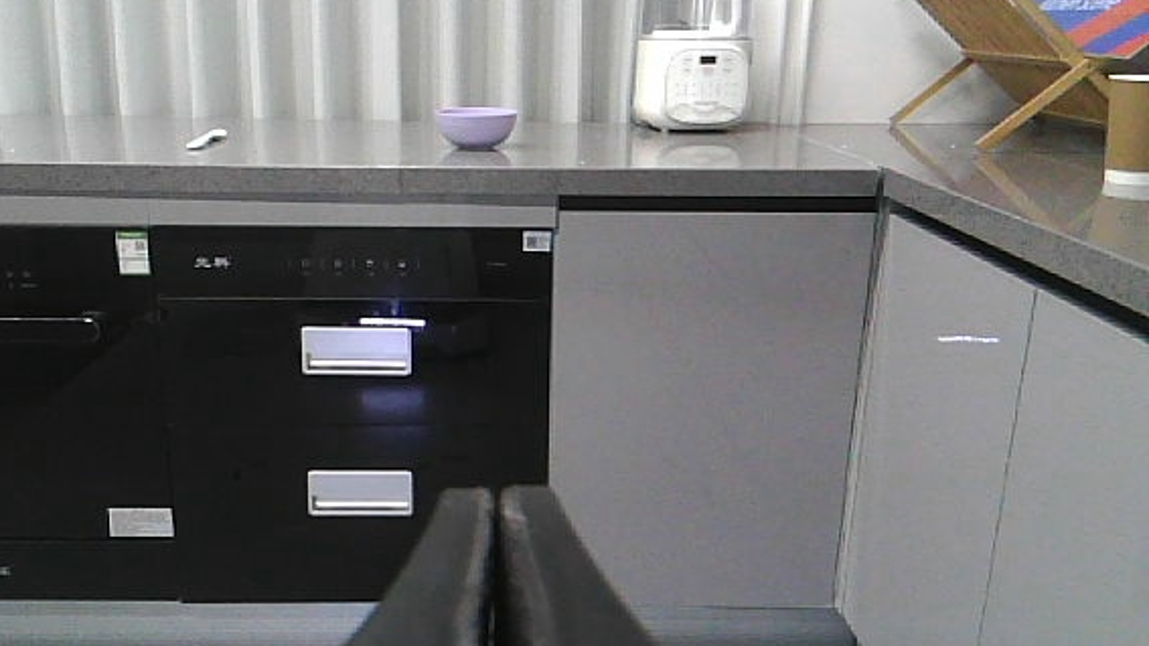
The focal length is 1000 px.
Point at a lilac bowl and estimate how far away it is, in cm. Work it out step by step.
Pixel: (475, 128)
Edges: (438, 128), (511, 128)
Span in pixels = 511 - 438 = 73 px
Real span ≈ 11.9 cm
Depth = focal length · real span / span in pixels = 1000 · 11.9 / 73 = 163.0 cm
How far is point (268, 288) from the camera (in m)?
1.443
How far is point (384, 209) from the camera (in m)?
1.407
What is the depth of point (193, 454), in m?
1.553
